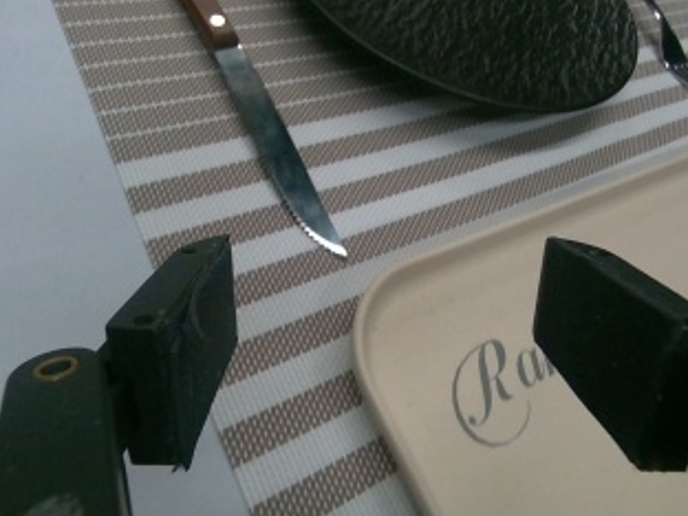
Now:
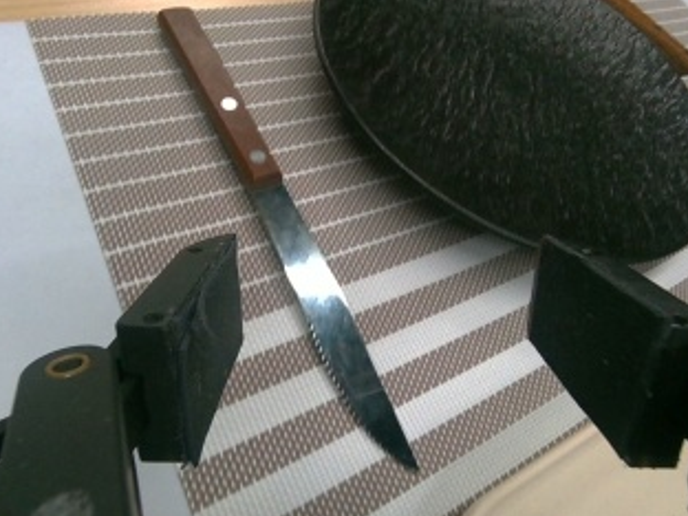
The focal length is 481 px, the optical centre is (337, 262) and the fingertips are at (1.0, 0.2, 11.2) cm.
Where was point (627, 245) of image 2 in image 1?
[542, 102]
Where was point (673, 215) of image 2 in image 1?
[591, 84]
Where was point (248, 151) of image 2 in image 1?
[209, 16]
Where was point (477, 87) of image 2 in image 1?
out of view
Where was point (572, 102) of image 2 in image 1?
[510, 0]
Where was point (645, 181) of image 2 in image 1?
[570, 61]
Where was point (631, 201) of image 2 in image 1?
[555, 75]
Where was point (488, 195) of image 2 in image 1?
[423, 62]
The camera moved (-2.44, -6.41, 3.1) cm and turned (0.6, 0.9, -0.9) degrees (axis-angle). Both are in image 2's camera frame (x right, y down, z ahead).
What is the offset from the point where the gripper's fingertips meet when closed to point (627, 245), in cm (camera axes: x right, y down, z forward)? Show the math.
Same point in image 1: (542, 102)
Lens distortion: small
With the camera's turn undone = (542, 102) rotated by (-0.6, -0.9, 0.9) degrees = (535, 112)
Disparity in y = 112 - 245 = -133 px
Pixels from centre = 112 - 262 = -150 px
Depth = (focal length * move down - pixels from centre * move ahead) / disparity = (481 * (-6.41) - (-150) * 3.1) / (-133) = (-3083.21 - (-465)) / (-133) = -2618.21 / (-133) = 19.7 cm
Right of the camera = (x - centre x) * depth / focal length = (627 - 337) * 19.7 / 481 = 11.9 cm
Down from the camera = (y - centre y) * depth / focal length = (245 - 262) * 19.7 / 481 = -0.7 cm
From the fingertips = (right, down, depth) - fingertips = (11.9, -0.7, 19.7) - (1.0, 0.2, 11.2) = (10.9, -0.9, 8.5) cm
Between the fingers? no
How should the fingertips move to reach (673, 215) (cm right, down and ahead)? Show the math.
Same point in image 1: (591, 84)
Lens distortion: small
With the camera's turn undone = (591, 84) rotated by (-0.6, -0.9, 0.9) degrees = (583, 95)
Disparity in y = 95 - 215 = -120 px
Pixels from centre = 95 - 262 = -167 px
Depth = (focal length * move down - pixels from centre * move ahead) / disparity = (481 * (-6.41) - (-167) * 3.1) / (-120) = (-3083.21 - (-517.7)) / (-120) = -2565.51 / (-120) = 21.4 cm
Right of the camera: about 15.2 cm
Down from the camera: about -2.1 cm
From the fingertips = (right, down, depth) - fingertips = (15.2, -2.1, 21.4) - (1.0, 0.2, 11.2) = (14.2, -2.3, 10.2) cm
Between the fingers? no
